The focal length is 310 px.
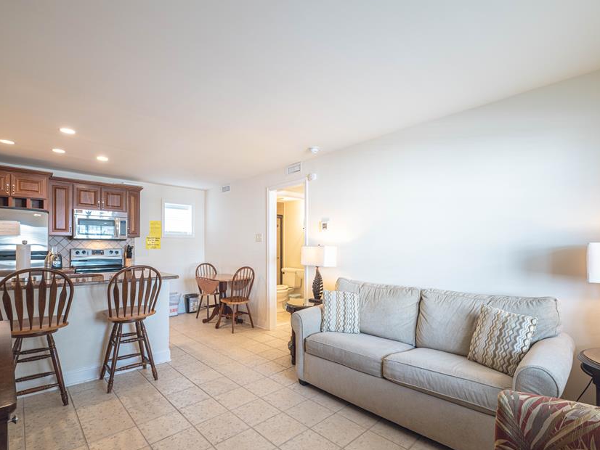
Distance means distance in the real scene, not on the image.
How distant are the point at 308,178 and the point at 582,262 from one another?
283 cm

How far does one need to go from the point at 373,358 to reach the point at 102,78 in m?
2.76

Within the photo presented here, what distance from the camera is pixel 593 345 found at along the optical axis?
2.04 m

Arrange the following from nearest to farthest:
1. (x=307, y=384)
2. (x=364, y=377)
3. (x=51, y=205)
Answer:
(x=364, y=377), (x=307, y=384), (x=51, y=205)

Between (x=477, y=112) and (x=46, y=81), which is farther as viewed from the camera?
(x=477, y=112)

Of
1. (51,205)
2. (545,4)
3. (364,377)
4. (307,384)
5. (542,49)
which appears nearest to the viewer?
(545,4)

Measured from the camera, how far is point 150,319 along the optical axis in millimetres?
3274

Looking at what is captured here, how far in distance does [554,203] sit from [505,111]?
0.81m

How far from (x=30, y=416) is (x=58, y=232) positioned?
287 cm

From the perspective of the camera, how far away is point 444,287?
2.78 m

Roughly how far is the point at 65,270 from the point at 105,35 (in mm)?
4009

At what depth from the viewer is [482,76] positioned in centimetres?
221

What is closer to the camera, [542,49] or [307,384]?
[542,49]

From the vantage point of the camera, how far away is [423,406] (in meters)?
1.99

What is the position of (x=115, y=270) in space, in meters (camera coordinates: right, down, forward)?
(-2.93, 0.74, 4.93)

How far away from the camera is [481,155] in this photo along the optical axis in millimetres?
2640

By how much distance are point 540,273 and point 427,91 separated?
1588 mm

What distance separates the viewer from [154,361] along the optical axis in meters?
3.19

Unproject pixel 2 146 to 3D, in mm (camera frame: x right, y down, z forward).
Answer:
(-3373, -868, 3615)

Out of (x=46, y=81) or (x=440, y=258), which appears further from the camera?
(x=440, y=258)

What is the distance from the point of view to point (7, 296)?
7.54 feet

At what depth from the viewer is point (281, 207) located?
7003mm

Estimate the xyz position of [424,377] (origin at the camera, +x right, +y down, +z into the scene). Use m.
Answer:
(0.82, 1.00, 1.99)
